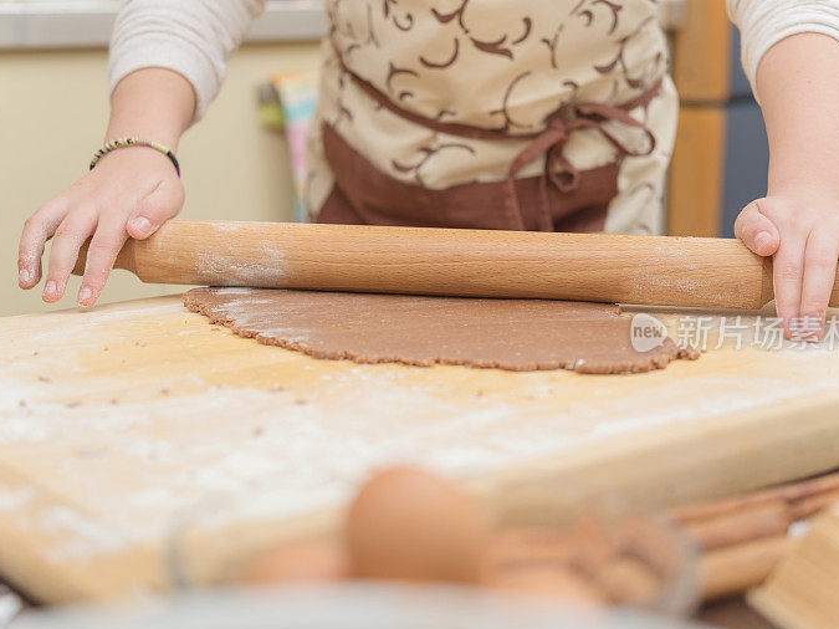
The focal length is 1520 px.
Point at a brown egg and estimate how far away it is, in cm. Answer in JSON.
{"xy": [415, 530], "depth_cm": 49.2}
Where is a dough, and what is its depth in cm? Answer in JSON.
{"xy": [434, 330], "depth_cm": 82.8}
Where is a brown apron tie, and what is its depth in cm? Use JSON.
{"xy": [537, 141], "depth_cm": 101.1}
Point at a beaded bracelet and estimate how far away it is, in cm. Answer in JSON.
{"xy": [131, 143], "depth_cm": 96.3}
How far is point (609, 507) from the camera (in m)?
0.517
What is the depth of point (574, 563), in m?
0.510
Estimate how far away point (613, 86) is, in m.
1.029
